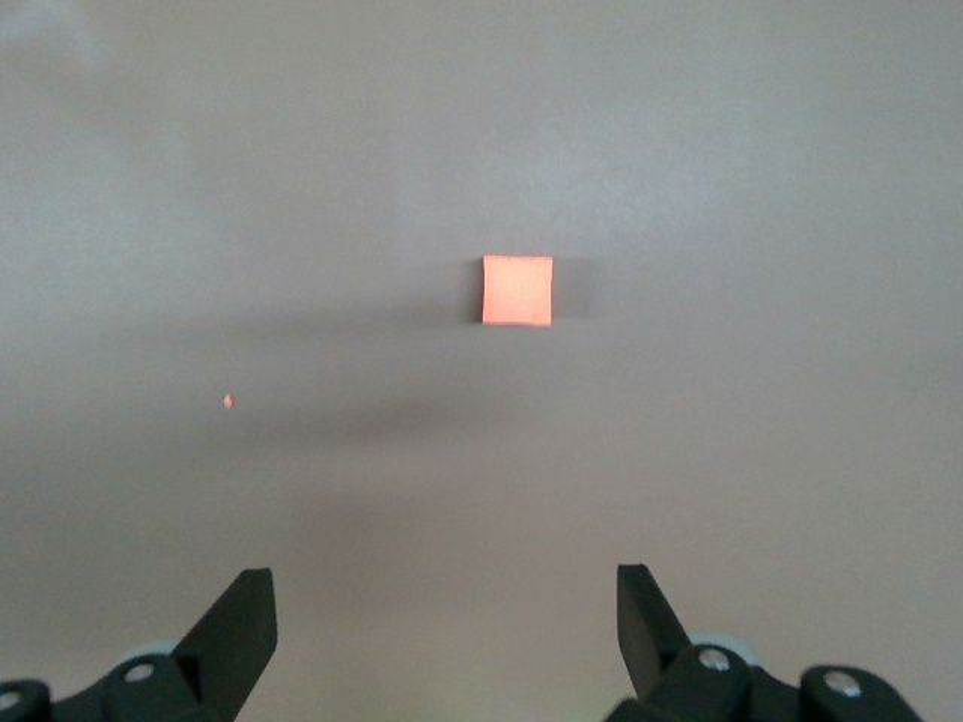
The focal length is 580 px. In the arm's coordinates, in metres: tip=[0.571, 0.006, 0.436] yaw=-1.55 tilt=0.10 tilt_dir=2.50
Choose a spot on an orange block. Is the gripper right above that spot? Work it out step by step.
Orange block: pixel (518, 291)
Spot straight below the gripper: (496, 340)
Error right in the image ≈ 0.022 m
Error up in the image ≈ 0.053 m
Image right, in the arm's axes = (cos(yaw), sin(yaw)) = (cos(-1.55), sin(-1.55)) = (0.021, -1.000)
Image up, in the arm's axes = (-sin(yaw), cos(yaw)) = (1.000, 0.021)
Move = error right × image right + error up × image up = 0.022 × (0.021, -1.000) + 0.053 × (1.000, 0.021) = (0.053, -0.021) m
Goal = tip + move = (0.571, 0.006) + (0.053, -0.021) = (0.624, -0.015) m
Distance to move = √(0.053² + (-0.021)²) = 0.057 m
Lined up (within 0.02 m)? 0.057 ≥ 0.02, so no
